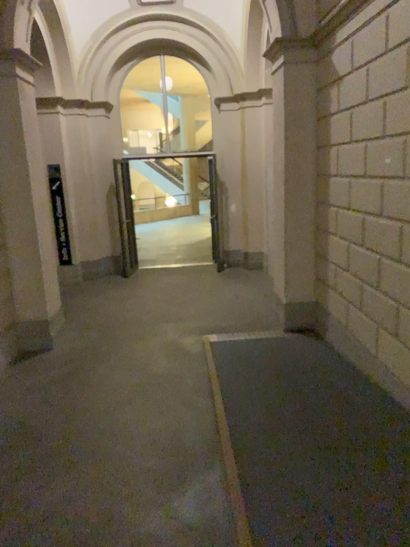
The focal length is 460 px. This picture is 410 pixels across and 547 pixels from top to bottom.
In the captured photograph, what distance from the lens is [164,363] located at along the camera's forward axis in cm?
464

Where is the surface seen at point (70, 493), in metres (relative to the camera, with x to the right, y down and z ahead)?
(-0.82, 1.35, 2.80)

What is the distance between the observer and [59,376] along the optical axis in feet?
14.4

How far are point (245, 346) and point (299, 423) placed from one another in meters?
1.80

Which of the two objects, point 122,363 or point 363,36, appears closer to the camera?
point 363,36

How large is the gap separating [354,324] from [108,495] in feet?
7.92

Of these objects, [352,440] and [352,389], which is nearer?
[352,440]

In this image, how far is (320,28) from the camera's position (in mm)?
4352

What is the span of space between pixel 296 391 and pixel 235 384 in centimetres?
51

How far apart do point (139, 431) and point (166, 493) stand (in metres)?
0.72

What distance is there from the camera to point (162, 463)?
3.04 metres

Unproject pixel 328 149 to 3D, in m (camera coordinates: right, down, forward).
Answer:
(1.20, -1.19, 4.48)

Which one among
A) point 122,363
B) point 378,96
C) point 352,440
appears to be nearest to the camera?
point 352,440

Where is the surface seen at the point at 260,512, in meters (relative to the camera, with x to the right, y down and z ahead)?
(0.26, 1.14, 2.18)

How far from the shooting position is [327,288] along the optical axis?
4996mm

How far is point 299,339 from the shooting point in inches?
196

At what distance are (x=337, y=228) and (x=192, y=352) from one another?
196cm

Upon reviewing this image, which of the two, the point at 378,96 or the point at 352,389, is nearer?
the point at 378,96

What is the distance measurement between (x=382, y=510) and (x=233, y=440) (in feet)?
3.16

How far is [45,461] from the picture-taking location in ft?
10.2

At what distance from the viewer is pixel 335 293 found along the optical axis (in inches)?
181

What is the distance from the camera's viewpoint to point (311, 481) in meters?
2.40

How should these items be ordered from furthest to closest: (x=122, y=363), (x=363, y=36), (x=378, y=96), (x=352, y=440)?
(x=122, y=363) → (x=363, y=36) → (x=378, y=96) → (x=352, y=440)
